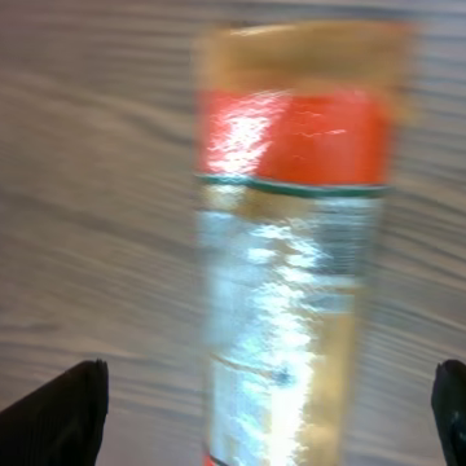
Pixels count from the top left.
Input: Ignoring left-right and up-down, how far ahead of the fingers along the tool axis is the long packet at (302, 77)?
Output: roughly 122 mm
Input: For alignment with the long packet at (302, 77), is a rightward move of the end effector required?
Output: yes
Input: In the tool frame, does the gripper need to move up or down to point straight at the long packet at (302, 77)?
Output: up
